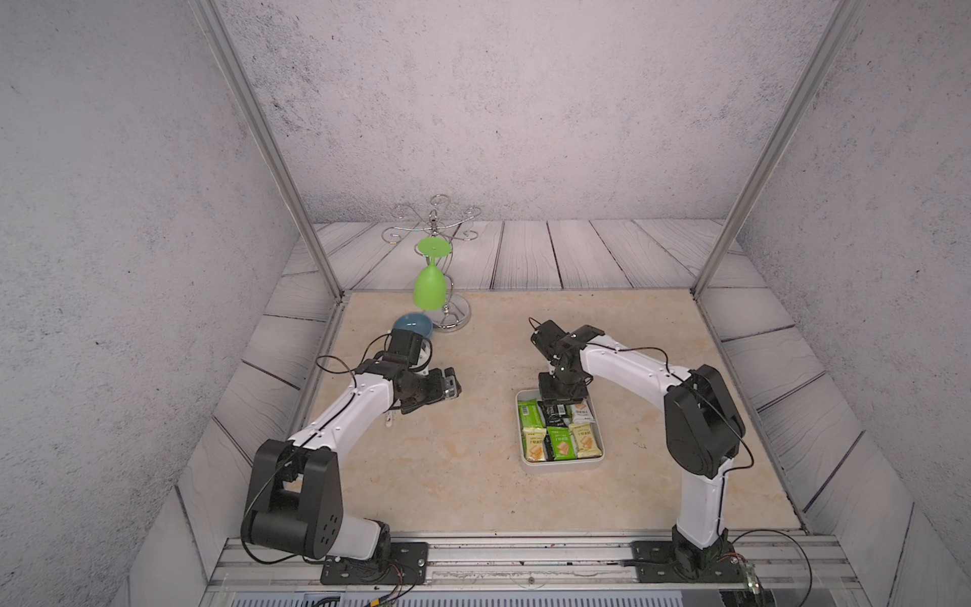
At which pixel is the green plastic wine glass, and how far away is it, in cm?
(429, 290), 90.9 cm
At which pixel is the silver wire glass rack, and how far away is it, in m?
(454, 315), 1.221 m
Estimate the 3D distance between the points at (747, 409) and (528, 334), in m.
0.617
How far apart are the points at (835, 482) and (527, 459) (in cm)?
62.4
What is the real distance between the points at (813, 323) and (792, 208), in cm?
26.9
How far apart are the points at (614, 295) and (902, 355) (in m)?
0.685
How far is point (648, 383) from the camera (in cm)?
55.6
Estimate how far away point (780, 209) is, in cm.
91.8
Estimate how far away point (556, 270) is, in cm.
121.9
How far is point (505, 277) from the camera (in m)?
1.237
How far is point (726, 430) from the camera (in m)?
0.523
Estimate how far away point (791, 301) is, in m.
0.887
